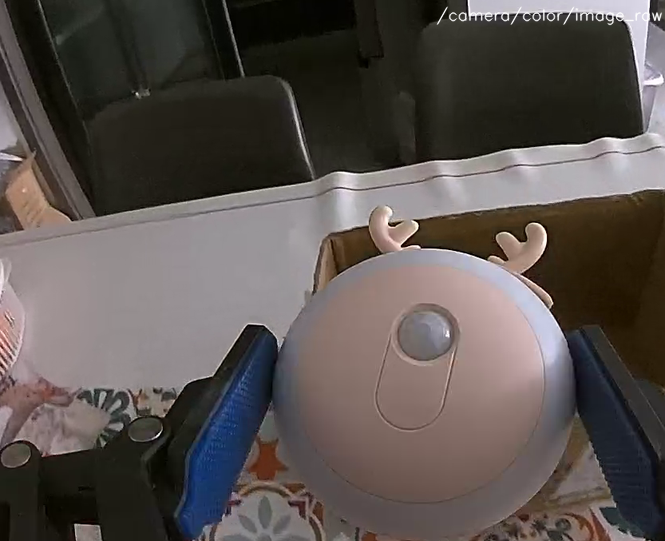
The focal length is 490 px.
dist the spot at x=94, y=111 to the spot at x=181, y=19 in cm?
51.3 cm

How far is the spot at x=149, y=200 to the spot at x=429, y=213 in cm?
43.5 cm

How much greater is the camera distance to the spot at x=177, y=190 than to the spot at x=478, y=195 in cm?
16.3 cm

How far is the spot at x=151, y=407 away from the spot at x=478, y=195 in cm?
41.9 cm

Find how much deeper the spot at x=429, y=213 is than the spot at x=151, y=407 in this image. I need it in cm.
10.6 cm

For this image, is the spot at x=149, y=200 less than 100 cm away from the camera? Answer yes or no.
yes

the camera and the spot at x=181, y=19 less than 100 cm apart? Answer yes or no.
no

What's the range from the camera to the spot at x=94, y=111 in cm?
160.5 cm

